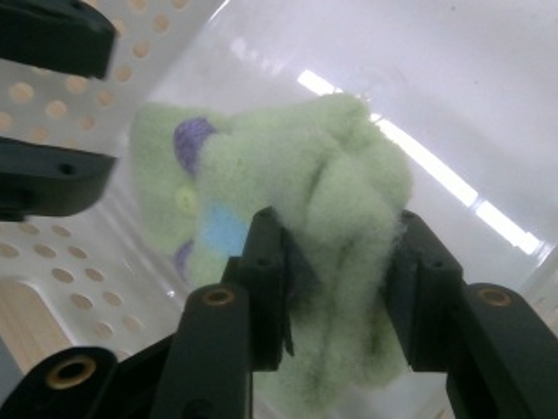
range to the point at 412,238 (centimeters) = 8.1
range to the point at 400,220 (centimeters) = 8.5
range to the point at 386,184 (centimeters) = 8.5
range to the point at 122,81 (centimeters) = 19.3
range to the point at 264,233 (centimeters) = 8.4
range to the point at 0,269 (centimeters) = 14.5
